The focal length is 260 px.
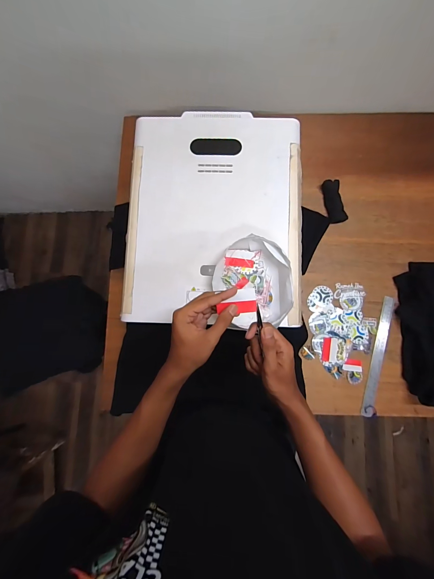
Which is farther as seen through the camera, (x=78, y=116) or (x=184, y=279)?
(x=78, y=116)

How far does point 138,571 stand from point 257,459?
516mm

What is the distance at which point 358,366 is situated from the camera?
0.72 m

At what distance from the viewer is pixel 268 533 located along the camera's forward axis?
595 mm

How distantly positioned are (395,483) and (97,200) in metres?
2.38

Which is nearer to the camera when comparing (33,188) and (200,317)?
(200,317)

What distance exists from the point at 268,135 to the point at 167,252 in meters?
0.37

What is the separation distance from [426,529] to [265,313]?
1708 millimetres

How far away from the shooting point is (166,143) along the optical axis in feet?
2.10

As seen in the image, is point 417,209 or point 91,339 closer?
point 417,209

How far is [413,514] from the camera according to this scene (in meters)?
1.36

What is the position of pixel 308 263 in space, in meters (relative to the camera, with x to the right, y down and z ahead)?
(0.264, -0.076, 0.765)

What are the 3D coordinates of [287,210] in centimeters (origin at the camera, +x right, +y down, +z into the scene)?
(16.3, -18.1, 61.0)

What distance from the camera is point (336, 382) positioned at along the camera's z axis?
0.71 m

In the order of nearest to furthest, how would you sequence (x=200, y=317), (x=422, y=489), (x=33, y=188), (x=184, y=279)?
(x=200, y=317), (x=184, y=279), (x=422, y=489), (x=33, y=188)

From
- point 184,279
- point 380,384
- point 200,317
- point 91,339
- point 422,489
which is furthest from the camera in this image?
point 422,489

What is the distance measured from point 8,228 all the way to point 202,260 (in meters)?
1.71

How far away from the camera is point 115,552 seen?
25.6 cm

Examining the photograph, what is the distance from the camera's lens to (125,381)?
0.72m

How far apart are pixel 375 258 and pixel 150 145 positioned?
674 mm

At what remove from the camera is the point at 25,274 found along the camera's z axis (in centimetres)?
161.9

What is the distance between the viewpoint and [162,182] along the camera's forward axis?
0.62 m

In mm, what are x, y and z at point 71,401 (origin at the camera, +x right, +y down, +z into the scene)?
(-807, 618, 1467)
